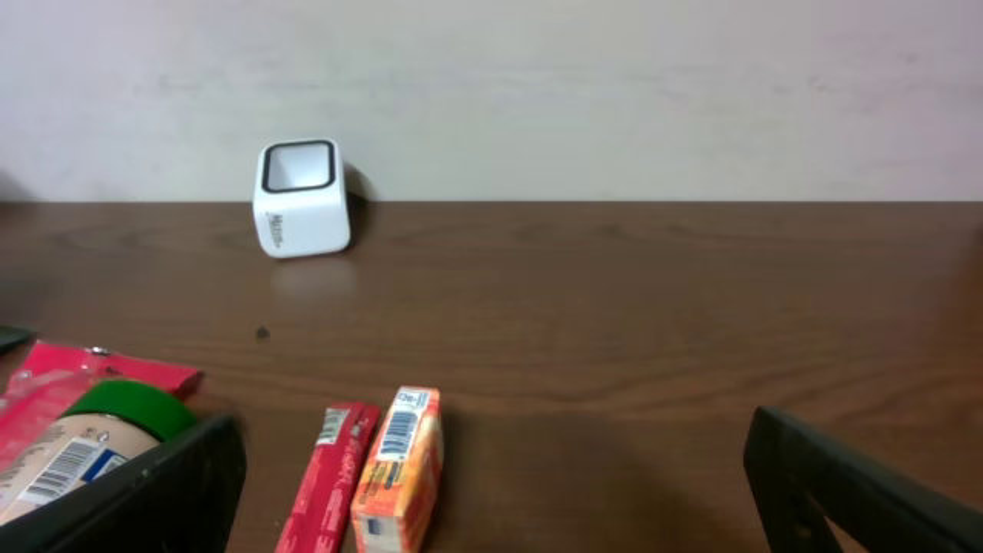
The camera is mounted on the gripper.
Aligning the claw with the orange carton @ [401, 473] in the gripper frame takes 3.9 centimeters to the left and 10.3 centimeters down.
The z-distance from the camera to the orange carton @ [401, 473] is 22.4 centimeters.
The hand-frame displacement from the fingertips to the red stick packet @ [315, 524] is 8.6 centimeters to the left, 14.6 centimeters down and 10.1 centimeters forward.
